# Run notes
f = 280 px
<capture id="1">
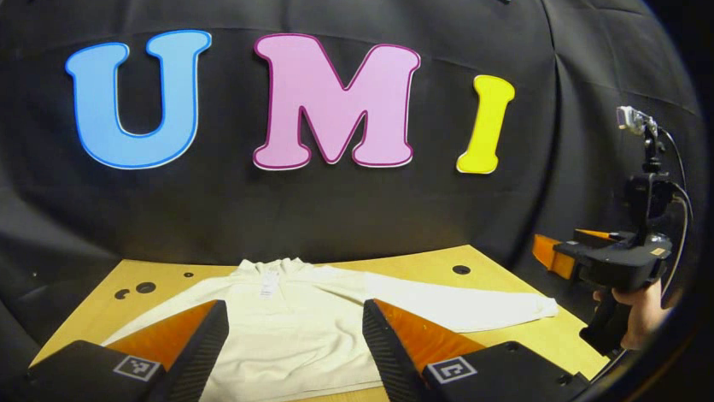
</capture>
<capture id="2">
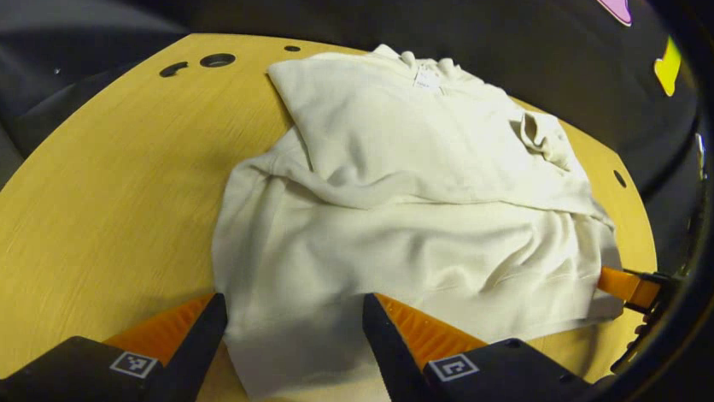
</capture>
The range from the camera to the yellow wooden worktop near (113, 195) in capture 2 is 0.161 m.
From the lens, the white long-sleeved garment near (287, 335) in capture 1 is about 0.449 m away.
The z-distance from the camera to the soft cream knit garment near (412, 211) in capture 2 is 0.218 m.
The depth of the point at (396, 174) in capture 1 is 0.627 m.
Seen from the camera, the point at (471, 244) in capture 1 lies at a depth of 0.844 m.
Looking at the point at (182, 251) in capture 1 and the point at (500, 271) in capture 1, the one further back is the point at (500, 271) in capture 1.
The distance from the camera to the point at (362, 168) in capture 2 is 0.232 m.
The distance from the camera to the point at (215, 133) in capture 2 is 0.229 m.
